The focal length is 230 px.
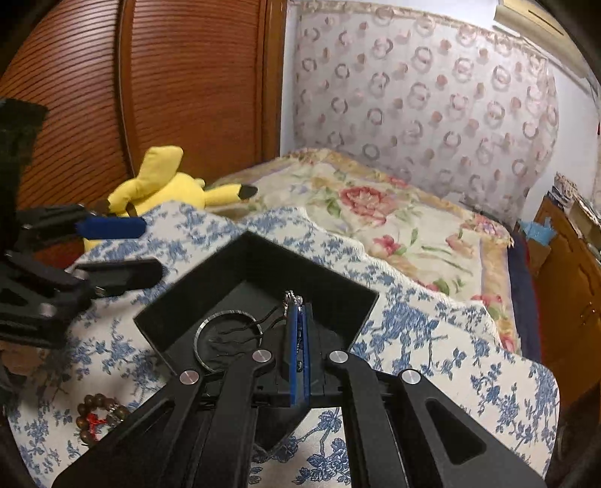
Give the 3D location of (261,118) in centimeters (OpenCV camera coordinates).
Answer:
(-20.7, -73.6, 109.8)

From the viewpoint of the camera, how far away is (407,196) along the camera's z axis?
3.357 ft

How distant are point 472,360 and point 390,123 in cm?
186.9

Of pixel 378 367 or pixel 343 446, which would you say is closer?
pixel 343 446

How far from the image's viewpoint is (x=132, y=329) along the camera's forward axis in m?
0.178

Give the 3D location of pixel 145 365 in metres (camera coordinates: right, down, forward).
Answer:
(-0.136, 0.099, 0.153)

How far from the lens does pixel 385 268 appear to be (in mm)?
622

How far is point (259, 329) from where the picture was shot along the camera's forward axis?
0.185 m

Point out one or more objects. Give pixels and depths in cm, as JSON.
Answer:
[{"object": "hair comb", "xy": [240, 330], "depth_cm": 18.6}]

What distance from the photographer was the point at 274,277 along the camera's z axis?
0.689 feet

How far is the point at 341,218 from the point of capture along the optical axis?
0.836m

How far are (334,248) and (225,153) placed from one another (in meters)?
0.753

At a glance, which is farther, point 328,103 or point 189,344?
point 328,103

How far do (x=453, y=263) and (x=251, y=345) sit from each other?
77.7cm

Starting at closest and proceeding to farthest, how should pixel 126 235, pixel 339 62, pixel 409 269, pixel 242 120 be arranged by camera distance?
pixel 126 235 → pixel 409 269 → pixel 242 120 → pixel 339 62

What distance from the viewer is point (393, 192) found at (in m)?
1.040

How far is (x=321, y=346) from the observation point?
8.8 cm

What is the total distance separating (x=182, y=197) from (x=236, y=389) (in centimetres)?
60.4
